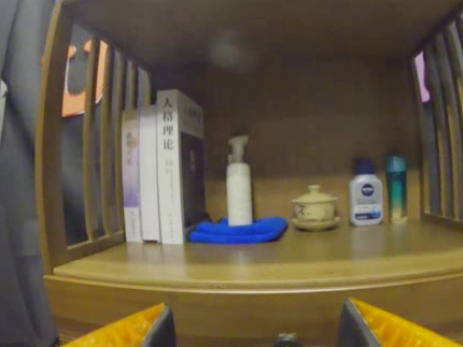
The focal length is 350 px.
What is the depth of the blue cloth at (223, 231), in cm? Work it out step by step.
Actual span ≈ 14.5 cm
Edges: (190, 233), (285, 229)
Apparent span = √((285 − 190)² + (233 − 229)²) = 95 px
Depth = focal length × actual span ÷ apparent span = 350 × 14.5 ÷ 95 = 53.4 cm
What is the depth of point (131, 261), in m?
0.395
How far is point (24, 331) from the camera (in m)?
0.925
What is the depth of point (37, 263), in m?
0.963
